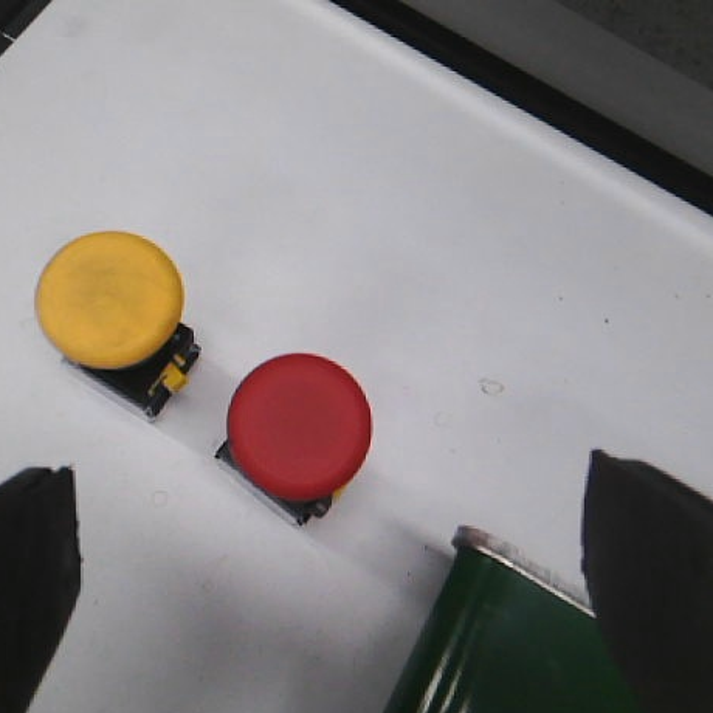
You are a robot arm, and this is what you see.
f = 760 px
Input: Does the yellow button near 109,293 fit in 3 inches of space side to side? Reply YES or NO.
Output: YES
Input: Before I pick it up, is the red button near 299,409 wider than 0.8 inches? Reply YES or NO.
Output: YES
